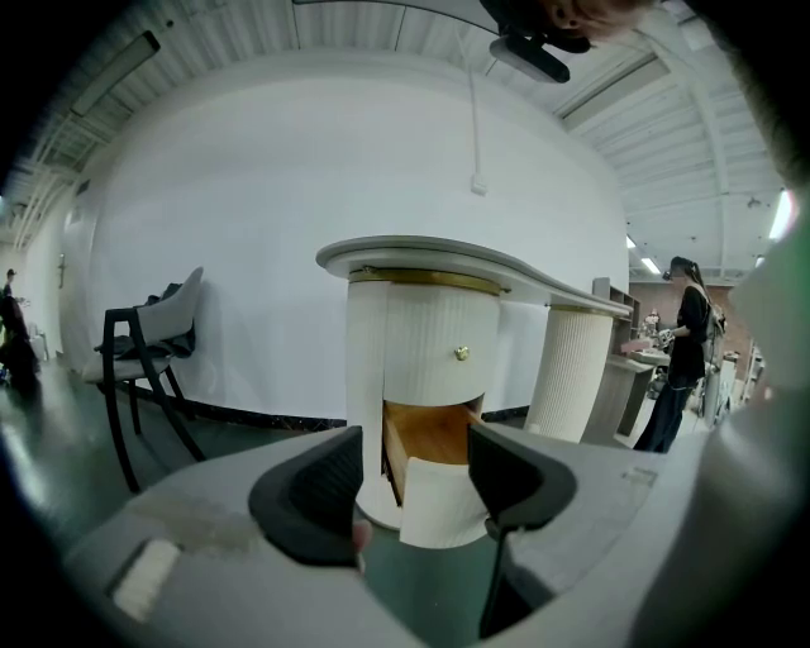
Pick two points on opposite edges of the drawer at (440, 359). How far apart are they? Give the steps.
Actual span ≈ 21.4 cm
Edge pixels: (438, 404), (444, 286)
Span in the image = sqrt((444 - 438)^2 + (404 - 286)^2) = 118 px
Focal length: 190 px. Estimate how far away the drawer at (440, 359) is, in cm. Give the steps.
Depth = focal length * actual span / span in the image = 190 * 21.4 / 118 = 34.5 cm
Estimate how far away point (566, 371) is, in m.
0.631
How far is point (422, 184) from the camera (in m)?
0.766
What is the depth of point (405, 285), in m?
0.319
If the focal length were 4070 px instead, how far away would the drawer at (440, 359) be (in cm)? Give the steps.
Depth = focal length * actual span / span in the image = 4070 * 21.4 / 118 = 738.1 cm
